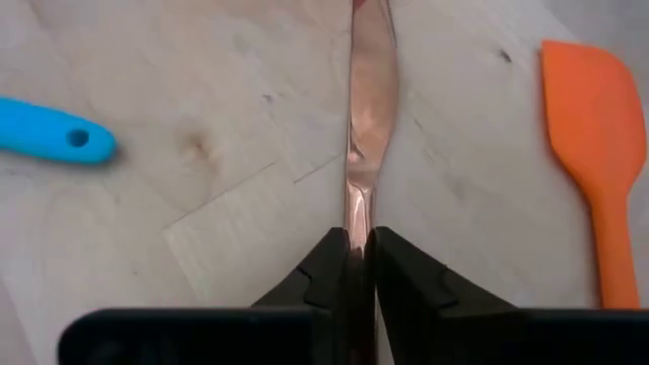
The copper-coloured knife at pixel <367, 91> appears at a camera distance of 12.6 centimeters.
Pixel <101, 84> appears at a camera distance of 12.1 centimeters.
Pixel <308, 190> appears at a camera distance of 11.4 centimeters.
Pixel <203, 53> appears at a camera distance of 12.7 centimeters.
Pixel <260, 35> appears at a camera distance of 13.0 centimeters.
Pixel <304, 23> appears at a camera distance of 13.2 centimeters.
